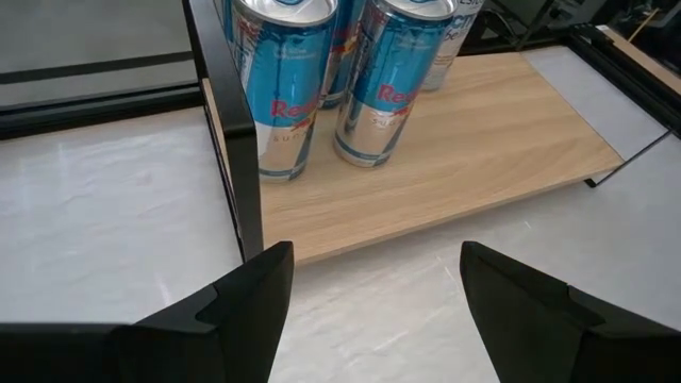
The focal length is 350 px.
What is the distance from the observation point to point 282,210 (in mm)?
252

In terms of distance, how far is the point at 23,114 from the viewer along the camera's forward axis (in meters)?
0.290

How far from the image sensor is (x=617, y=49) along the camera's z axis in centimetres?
58.3

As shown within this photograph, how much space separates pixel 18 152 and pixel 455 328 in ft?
1.279

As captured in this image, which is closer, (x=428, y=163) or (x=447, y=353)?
(x=447, y=353)

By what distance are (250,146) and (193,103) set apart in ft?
0.876

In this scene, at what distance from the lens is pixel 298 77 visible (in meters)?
0.179

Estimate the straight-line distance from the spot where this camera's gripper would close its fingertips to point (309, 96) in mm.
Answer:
118

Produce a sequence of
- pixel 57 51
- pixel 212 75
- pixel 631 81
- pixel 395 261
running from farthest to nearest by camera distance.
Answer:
pixel 57 51
pixel 631 81
pixel 395 261
pixel 212 75

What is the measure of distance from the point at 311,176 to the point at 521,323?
21.2 centimetres

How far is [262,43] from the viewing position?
16.3cm

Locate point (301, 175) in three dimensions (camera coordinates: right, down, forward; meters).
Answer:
(-0.033, -0.016, 0.271)

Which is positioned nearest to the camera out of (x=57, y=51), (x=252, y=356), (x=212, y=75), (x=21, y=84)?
(x=252, y=356)

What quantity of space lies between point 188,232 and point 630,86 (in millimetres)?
660

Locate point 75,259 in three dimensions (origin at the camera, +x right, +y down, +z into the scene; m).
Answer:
(-0.196, 0.047, 0.249)

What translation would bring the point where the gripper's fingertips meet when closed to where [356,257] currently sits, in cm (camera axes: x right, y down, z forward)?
(0.1, 3.4, 18.4)

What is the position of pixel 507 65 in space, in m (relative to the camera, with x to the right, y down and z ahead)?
(0.203, -0.161, 0.425)

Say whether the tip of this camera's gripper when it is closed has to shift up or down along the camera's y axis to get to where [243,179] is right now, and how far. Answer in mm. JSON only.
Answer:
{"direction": "up", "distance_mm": 25}

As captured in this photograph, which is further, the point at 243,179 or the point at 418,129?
the point at 418,129

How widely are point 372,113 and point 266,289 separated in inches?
7.14

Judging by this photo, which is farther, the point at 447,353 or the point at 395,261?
the point at 395,261

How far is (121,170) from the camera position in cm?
29.5

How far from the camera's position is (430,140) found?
32.0 cm

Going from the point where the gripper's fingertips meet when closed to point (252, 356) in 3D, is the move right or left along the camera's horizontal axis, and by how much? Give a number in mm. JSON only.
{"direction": "left", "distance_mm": 29}

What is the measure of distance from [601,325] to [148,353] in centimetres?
6.9

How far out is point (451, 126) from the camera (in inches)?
13.35

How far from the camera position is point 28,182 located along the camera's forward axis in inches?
10.76
